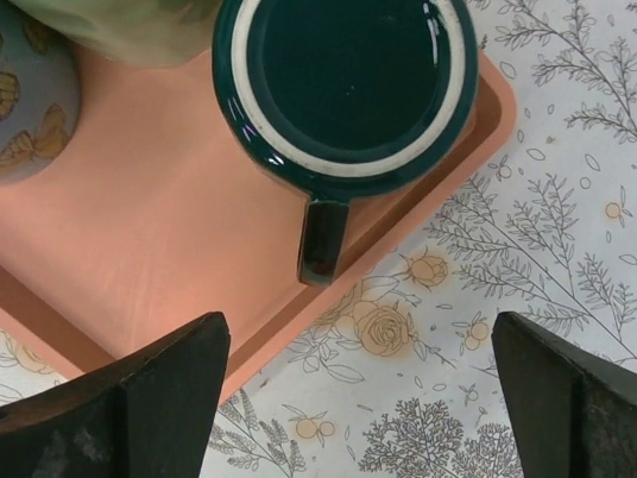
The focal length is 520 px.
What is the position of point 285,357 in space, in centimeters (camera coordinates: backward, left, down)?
(-26.8, 1.7, 6.2)

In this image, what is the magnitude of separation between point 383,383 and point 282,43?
7.27 inches

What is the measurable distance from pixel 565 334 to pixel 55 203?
0.869ft

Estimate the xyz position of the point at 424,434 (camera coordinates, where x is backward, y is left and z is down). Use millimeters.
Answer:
(-275, -59, 108)

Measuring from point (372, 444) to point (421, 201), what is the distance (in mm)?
138

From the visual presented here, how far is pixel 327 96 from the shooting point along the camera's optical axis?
0.155 m

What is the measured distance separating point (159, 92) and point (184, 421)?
16.8cm

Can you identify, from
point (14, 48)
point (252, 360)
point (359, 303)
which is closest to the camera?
point (14, 48)

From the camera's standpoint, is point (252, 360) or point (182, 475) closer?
point (182, 475)

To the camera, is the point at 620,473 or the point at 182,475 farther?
the point at 182,475

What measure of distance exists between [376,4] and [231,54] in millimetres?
45

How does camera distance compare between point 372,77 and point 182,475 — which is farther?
point 372,77

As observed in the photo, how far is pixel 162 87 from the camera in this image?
23.9 centimetres

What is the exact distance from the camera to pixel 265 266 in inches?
9.75

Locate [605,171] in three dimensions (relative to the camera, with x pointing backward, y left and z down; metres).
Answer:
(-0.263, -0.153, -0.036)

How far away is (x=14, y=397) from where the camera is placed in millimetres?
266

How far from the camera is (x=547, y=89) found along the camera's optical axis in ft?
0.844

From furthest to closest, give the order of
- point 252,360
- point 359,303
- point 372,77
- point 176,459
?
1. point 359,303
2. point 252,360
3. point 372,77
4. point 176,459

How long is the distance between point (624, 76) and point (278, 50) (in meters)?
0.203

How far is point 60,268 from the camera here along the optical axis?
0.244 metres

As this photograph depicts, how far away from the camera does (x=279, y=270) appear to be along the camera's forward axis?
248 millimetres

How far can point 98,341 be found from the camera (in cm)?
24.8

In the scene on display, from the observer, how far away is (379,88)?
6.12 inches
